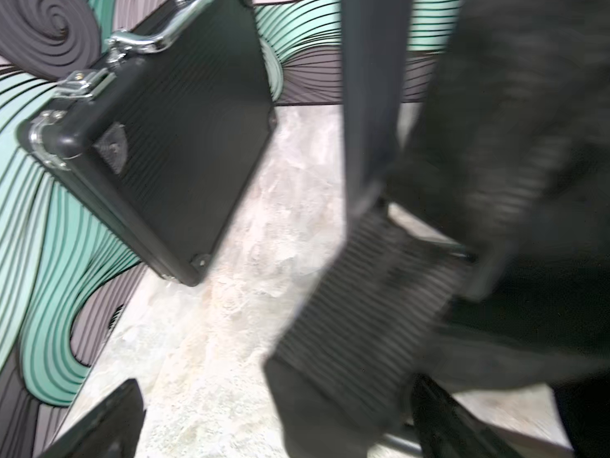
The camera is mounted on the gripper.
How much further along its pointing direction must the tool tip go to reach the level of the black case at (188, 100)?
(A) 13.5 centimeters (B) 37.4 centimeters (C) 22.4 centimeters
(C)
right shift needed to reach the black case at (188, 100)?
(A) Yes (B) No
(B)
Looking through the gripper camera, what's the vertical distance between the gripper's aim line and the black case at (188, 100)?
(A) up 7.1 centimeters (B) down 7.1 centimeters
(A)
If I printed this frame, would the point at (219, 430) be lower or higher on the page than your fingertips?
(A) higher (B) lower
(B)
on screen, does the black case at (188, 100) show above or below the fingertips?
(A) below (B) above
(B)
